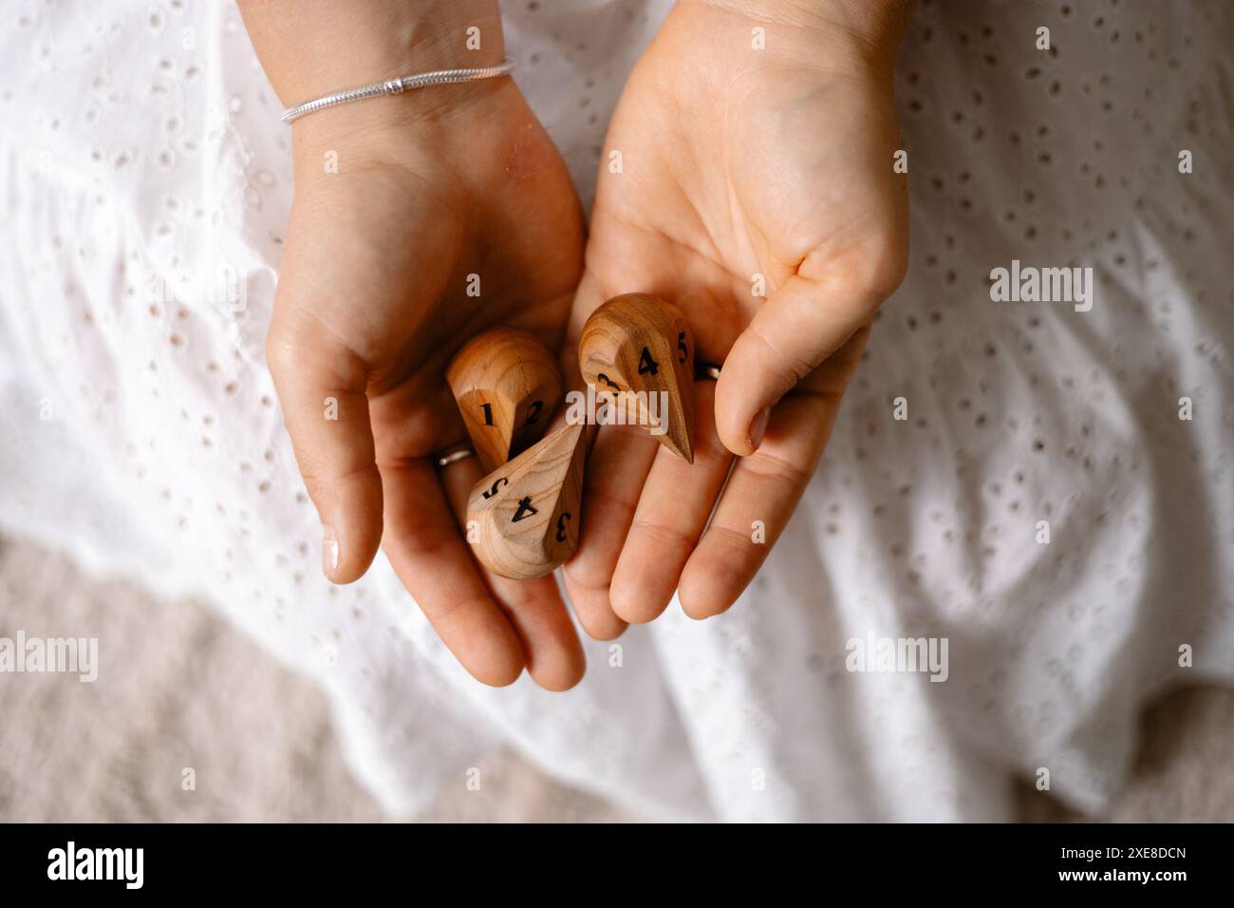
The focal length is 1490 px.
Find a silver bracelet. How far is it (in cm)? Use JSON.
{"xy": [396, 86], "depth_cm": 36.1}
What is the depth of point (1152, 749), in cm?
46.5
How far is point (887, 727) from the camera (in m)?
0.404
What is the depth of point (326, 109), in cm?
35.6
